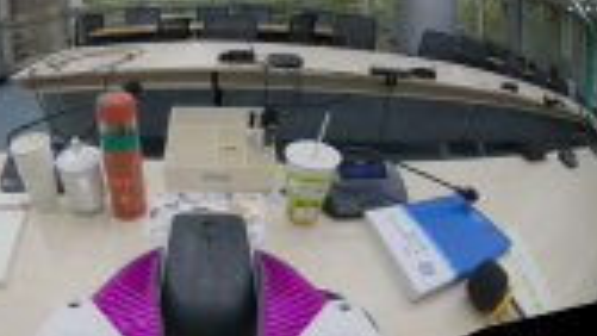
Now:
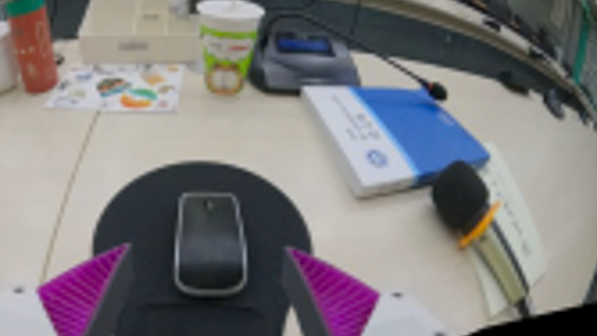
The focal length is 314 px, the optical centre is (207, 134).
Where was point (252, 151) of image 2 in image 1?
[332, 275]
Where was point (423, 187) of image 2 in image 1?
[460, 282]
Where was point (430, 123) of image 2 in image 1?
[464, 225]
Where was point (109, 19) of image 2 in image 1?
[189, 148]
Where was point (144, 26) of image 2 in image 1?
[225, 158]
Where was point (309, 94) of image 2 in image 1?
[370, 217]
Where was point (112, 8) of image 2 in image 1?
[192, 138]
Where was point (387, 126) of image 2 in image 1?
[433, 238]
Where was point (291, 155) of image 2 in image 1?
[362, 274]
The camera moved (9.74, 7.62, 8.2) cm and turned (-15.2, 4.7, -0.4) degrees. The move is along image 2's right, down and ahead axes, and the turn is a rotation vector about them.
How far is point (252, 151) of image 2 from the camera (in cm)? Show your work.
Same point in image 1: (332, 275)
Lens distortion: too large to triangulate
Depth by eye ≈ 38.7 cm
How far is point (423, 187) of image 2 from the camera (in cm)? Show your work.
Same point in image 1: (460, 282)
Lens distortion: too large to triangulate
Depth by eye ≈ 34.5 cm
